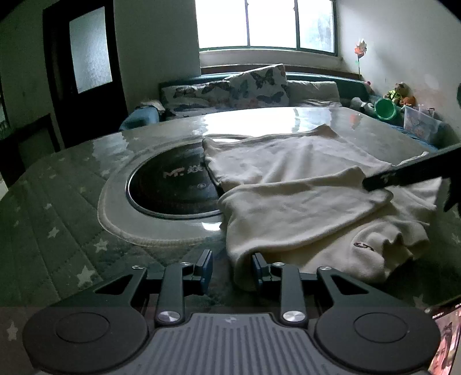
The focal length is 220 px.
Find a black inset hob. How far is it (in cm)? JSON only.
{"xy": [173, 185], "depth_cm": 30.8}
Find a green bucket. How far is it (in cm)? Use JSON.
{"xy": [385, 108], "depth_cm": 165.2}
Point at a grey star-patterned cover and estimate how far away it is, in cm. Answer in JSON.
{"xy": [52, 219], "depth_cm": 25.3}
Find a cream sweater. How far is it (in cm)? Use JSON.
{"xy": [291, 185], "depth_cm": 25.1}
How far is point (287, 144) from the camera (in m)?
0.386
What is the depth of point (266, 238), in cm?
18.7
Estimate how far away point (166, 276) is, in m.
0.092
